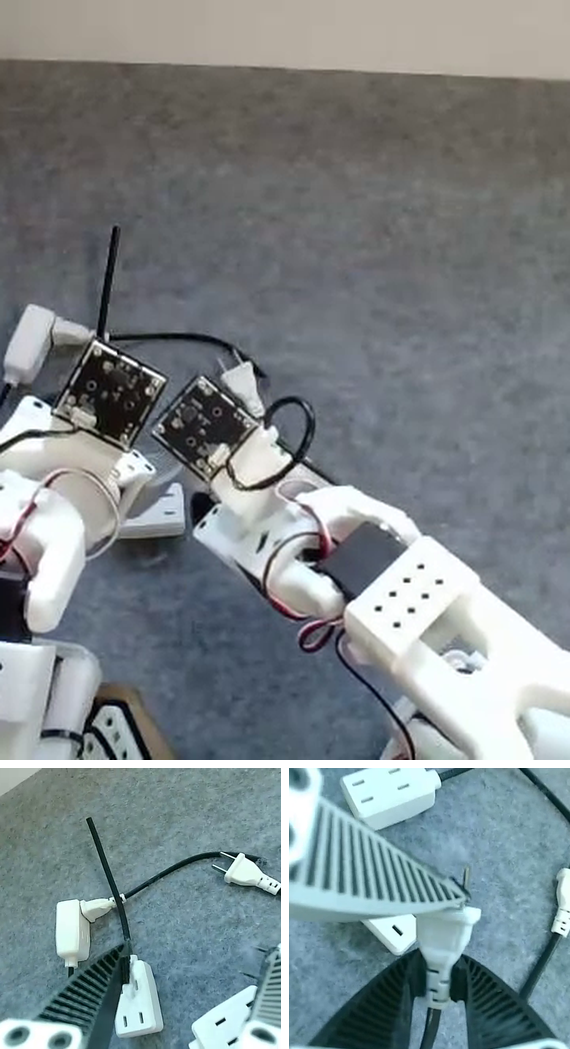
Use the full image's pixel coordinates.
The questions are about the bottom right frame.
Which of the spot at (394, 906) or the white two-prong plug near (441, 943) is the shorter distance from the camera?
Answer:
spot at (394, 906)
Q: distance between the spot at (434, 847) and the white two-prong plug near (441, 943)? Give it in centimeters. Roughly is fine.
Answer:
9
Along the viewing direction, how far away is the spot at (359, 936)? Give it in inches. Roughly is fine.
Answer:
7
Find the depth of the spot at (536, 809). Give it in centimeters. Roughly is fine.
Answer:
20
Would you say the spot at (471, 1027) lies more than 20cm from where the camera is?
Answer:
no
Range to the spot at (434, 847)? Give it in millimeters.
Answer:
188
